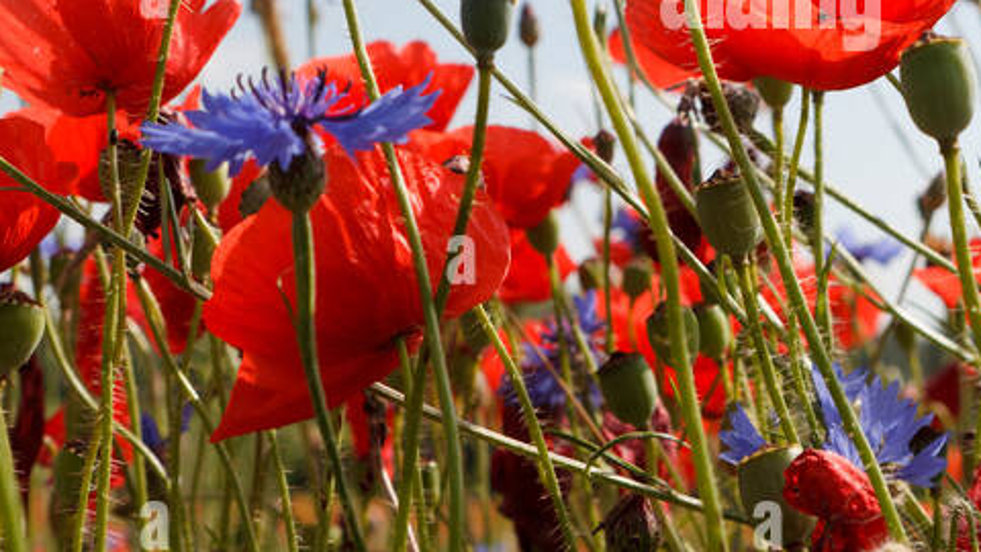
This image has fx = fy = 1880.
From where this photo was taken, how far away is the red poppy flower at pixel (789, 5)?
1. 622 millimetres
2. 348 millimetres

2

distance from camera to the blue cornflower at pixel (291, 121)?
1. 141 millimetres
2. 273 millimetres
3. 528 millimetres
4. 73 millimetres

2

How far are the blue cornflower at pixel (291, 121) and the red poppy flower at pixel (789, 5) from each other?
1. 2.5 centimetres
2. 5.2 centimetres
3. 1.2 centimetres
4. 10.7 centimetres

4

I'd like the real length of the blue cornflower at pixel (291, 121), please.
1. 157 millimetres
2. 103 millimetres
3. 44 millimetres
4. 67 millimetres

3

